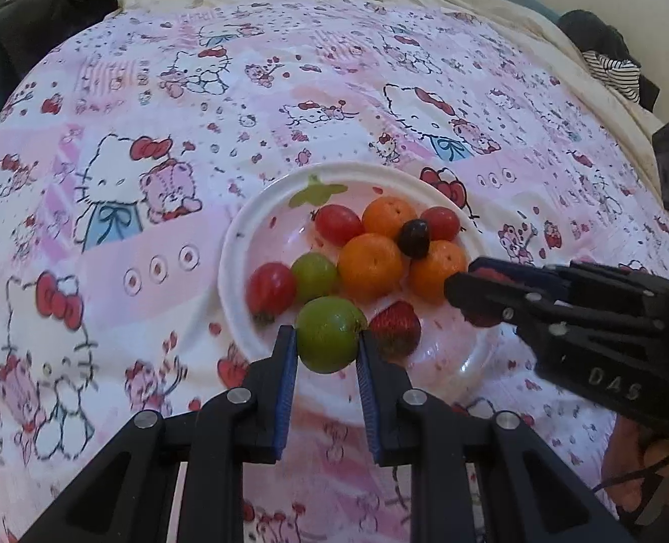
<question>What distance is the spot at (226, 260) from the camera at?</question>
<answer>186 millimeters.</answer>
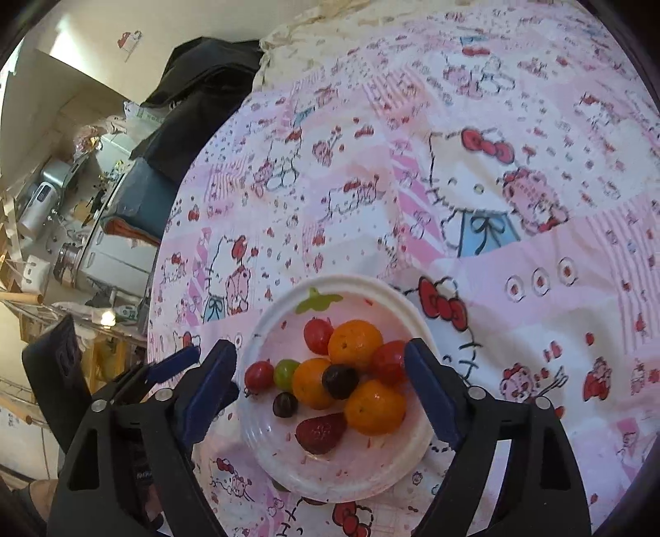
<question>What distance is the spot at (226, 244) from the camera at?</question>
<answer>364 millimeters.</answer>
